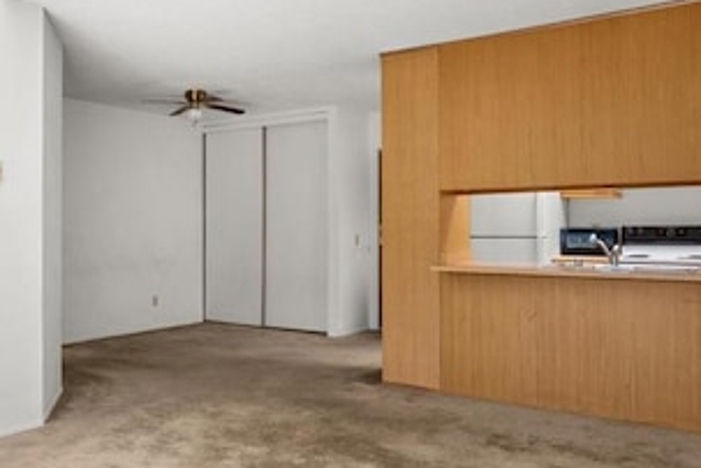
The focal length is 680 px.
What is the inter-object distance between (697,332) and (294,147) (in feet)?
14.3

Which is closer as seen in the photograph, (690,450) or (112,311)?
(690,450)

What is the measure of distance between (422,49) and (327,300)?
3.13 m

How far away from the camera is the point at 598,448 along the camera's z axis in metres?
3.75

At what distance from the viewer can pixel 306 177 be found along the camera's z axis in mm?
7327

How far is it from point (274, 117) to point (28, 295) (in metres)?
4.12

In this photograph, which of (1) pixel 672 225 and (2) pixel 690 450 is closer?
(2) pixel 690 450

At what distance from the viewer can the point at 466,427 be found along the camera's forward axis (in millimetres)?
4045

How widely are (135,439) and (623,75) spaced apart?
349 centimetres

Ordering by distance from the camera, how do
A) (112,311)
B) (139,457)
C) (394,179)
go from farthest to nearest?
(112,311), (394,179), (139,457)

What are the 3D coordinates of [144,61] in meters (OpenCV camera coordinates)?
(-1.56, -1.30, 4.90)

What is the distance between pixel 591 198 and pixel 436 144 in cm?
164

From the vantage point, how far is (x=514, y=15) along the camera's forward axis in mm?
4228

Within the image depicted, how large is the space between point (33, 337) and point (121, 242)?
323 cm

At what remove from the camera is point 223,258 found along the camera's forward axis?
25.7 feet

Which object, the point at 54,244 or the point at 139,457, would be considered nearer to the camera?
the point at 139,457

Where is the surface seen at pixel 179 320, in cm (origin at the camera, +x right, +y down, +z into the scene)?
(-199, 99, 756)

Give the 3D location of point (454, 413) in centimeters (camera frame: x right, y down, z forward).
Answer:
(60, 110, 434)

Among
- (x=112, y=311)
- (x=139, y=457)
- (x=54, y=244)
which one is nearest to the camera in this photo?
(x=139, y=457)

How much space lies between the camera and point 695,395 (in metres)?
4.17

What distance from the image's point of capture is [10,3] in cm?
353

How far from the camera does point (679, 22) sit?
13.6 feet

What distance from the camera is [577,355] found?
4476mm
